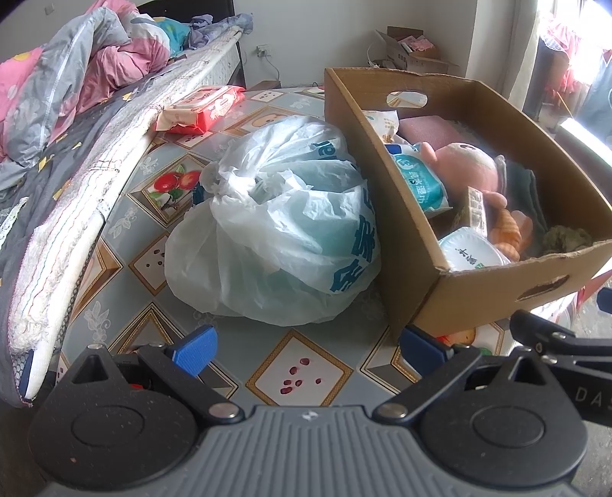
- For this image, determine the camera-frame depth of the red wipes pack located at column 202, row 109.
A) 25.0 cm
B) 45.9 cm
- B) 45.9 cm
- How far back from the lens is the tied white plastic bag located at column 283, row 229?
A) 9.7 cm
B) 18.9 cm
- B) 18.9 cm
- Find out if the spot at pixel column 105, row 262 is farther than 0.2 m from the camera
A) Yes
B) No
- A) Yes
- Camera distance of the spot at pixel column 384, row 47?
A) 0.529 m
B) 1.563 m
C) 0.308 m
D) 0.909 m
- B) 1.563 m
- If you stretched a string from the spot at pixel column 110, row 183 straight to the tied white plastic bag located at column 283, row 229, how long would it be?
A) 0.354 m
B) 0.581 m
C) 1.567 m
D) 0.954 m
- A) 0.354 m
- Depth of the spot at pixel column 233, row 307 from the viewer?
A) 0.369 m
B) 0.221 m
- B) 0.221 m
